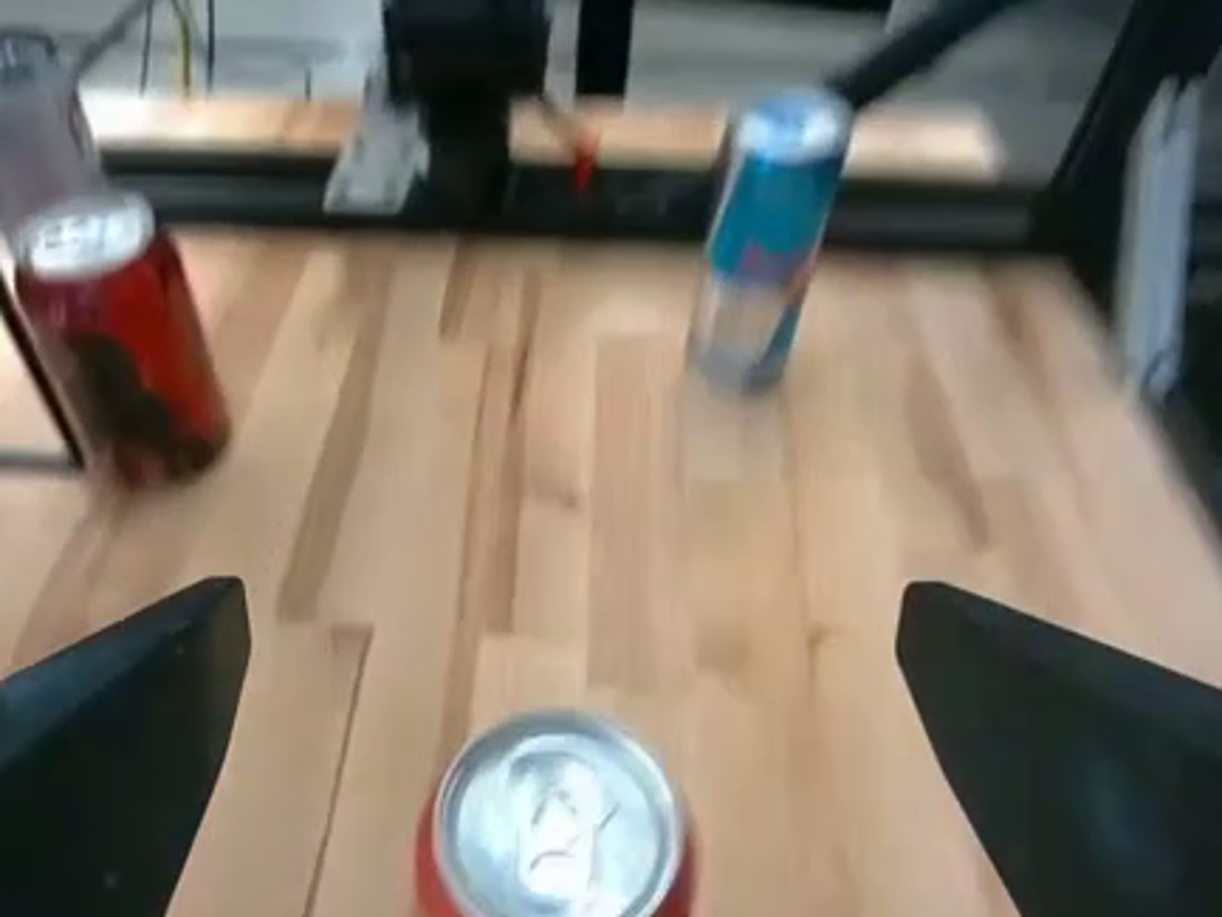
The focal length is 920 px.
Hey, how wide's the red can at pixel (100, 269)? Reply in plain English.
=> About 60 mm, judging by the image.
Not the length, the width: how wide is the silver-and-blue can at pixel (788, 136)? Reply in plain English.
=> 47 mm, roughly.
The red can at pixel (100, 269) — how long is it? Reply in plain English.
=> Roughly 127 mm.
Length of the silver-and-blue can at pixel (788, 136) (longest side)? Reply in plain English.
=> Looks like 141 mm.
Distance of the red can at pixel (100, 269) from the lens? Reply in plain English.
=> About 345 mm from the camera.
